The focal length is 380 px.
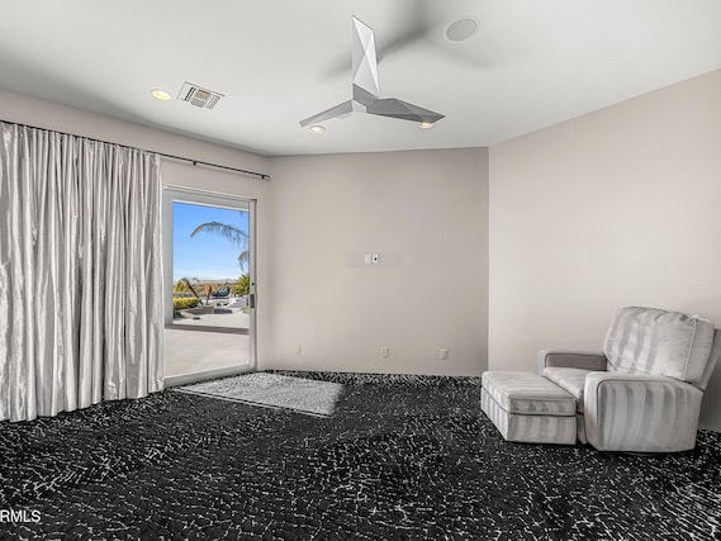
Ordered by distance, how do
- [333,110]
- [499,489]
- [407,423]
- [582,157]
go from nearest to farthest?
[499,489], [333,110], [407,423], [582,157]

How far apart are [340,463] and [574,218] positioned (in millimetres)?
3134

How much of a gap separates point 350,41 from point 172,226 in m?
2.79

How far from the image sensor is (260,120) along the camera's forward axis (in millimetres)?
3640

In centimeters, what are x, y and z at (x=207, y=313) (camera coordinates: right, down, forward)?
(-179, 50, 437)

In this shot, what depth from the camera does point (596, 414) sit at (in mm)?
2457

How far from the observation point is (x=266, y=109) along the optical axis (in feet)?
11.1

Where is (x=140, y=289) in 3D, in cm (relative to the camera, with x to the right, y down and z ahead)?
(-212, 18, 358)

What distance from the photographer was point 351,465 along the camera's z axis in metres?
2.31

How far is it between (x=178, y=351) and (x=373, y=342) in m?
2.26

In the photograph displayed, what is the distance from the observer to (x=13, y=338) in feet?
9.48

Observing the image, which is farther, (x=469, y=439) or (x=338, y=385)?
(x=338, y=385)

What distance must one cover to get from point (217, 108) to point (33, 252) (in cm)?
193

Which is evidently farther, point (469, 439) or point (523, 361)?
point (523, 361)

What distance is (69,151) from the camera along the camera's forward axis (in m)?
3.19

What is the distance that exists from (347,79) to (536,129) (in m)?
2.24

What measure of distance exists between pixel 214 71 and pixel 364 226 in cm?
236

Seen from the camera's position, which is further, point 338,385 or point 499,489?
point 338,385

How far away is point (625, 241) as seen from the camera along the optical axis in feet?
11.0

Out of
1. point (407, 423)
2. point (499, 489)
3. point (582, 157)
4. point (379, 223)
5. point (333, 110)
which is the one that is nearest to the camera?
point (499, 489)

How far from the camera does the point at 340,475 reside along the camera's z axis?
219cm

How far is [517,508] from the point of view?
1890mm

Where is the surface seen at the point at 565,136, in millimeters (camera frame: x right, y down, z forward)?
(2037, -1333, 3771)
